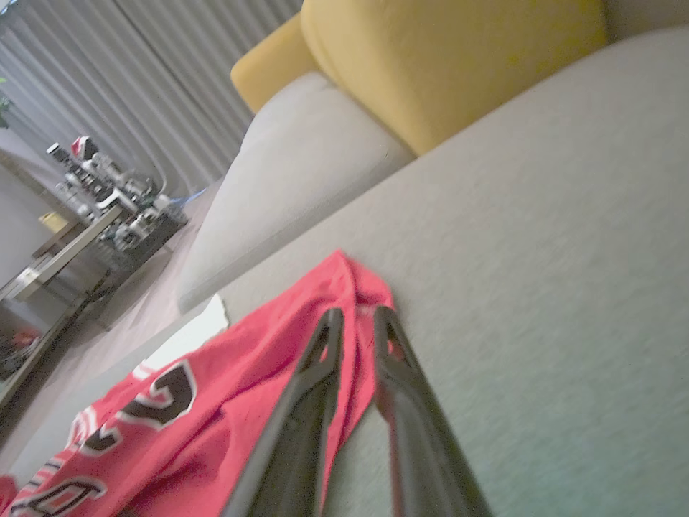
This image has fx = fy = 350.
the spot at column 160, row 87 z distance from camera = 2.95 meters
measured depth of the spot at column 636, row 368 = 0.15 meters
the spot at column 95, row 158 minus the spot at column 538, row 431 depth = 2.30 meters
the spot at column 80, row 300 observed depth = 2.43 meters
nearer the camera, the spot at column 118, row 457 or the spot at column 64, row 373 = the spot at column 118, row 457
